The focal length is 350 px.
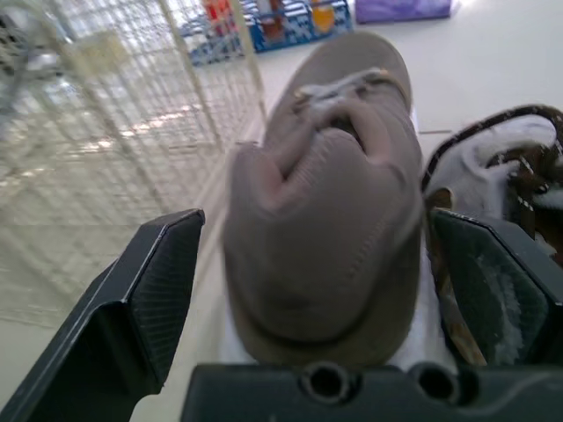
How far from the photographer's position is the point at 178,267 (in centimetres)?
7.9

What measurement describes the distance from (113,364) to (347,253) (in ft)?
0.17

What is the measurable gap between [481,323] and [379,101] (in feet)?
0.27

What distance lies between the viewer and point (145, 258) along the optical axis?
0.226 feet

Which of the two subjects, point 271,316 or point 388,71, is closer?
point 271,316

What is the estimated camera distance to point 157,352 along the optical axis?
2.67 inches

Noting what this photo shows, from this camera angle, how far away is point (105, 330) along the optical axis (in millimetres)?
60

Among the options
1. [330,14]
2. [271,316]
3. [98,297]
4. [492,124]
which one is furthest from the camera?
[330,14]

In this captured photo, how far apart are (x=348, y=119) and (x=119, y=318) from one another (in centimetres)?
8.4

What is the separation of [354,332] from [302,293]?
18 millimetres

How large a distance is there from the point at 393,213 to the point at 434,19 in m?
0.45

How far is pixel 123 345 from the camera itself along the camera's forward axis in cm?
6.2

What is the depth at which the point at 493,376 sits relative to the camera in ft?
0.16

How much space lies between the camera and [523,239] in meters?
0.07

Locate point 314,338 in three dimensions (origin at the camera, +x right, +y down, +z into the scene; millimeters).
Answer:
(8, 31, 82)

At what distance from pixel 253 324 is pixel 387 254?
40 mm

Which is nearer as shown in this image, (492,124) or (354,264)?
(354,264)

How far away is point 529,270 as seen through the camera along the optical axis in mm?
64

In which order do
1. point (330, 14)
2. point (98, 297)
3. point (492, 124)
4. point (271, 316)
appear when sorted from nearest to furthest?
1. point (98, 297)
2. point (271, 316)
3. point (492, 124)
4. point (330, 14)

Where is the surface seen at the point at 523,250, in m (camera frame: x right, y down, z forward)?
(0.051, 0.008, 0.070)

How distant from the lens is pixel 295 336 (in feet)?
0.27

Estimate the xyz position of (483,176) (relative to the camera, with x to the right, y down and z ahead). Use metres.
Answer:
(0.068, -0.011, 0.114)
